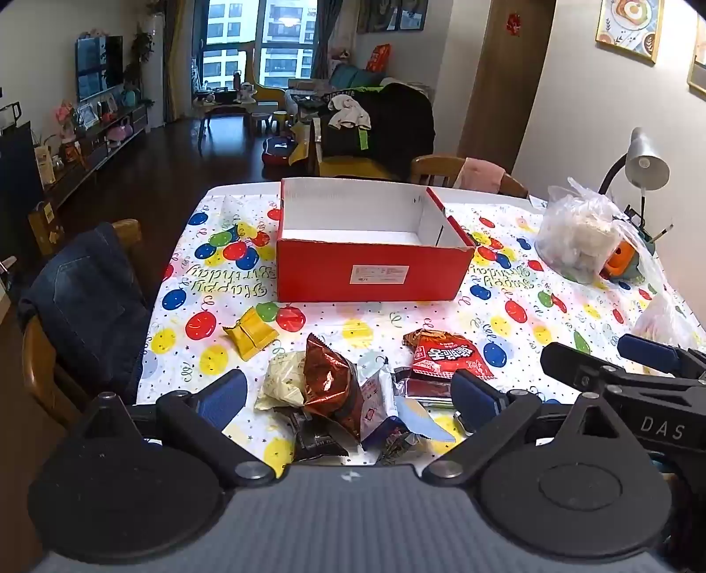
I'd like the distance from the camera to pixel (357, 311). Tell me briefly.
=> Pixel (357, 311) has a depth from the camera of 48 cm.
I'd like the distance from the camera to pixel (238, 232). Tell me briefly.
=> Pixel (238, 232) has a depth from the camera of 59 cm.
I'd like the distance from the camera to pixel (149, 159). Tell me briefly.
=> Pixel (149, 159) has a depth from the camera of 272 cm.
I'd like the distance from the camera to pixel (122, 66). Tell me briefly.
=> Pixel (122, 66) has a depth from the camera of 262 cm.
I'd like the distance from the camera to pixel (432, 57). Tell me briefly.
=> Pixel (432, 57) has a depth from the camera of 193 cm.
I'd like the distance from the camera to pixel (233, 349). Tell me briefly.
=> Pixel (233, 349) has a depth from the camera of 40 cm.
